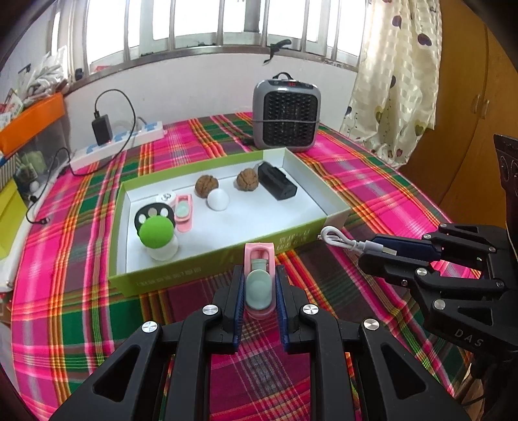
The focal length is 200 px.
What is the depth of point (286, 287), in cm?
9.4
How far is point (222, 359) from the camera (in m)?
0.12
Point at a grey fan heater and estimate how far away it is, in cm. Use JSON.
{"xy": [287, 106], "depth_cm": 28.0}
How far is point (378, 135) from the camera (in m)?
0.67
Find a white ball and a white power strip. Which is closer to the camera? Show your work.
White ball: pixel (218, 199), depth ≈ 21.8 cm
White power strip: pixel (152, 132), depth ≈ 36.7 cm
Comparison: 21.8 < 36.7
Closer to the camera: white ball
